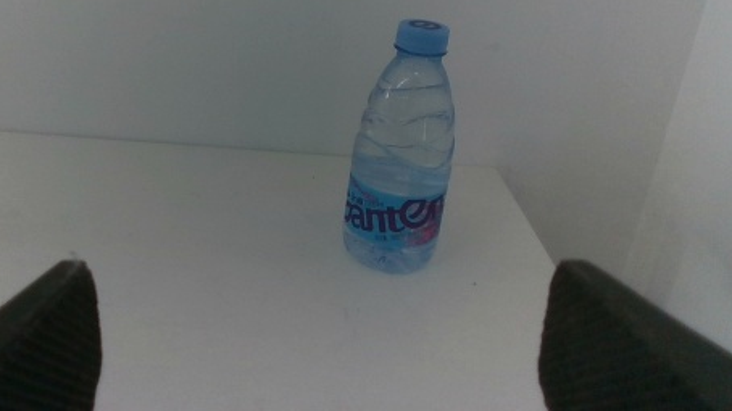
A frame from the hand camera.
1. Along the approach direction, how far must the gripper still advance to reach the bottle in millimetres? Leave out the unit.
309
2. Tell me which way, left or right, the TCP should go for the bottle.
right
